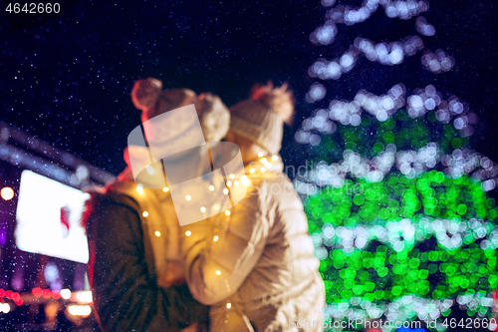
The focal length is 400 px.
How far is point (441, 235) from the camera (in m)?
1.59
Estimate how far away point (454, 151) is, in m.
1.60
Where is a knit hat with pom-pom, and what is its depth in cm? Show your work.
Pixel: (178, 99)
Edge pixels: (131, 90), (229, 122)
Span in the image = √((229 - 131)² + (122 - 90)²) = 103 px
Actual span ≈ 32.6 cm
Depth = focal length · actual span / span in the image = 400 · 32.6 / 103 = 126.6 cm
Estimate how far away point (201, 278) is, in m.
1.16
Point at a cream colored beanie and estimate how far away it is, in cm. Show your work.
Pixel: (263, 116)
Edge pixels: (248, 139), (285, 84)
Span in the image = √((285 - 248)² + (139 - 84)²) = 66 px
Actual span ≈ 21.6 cm
Depth = focal length · actual span / span in the image = 400 · 21.6 / 66 = 130.9 cm
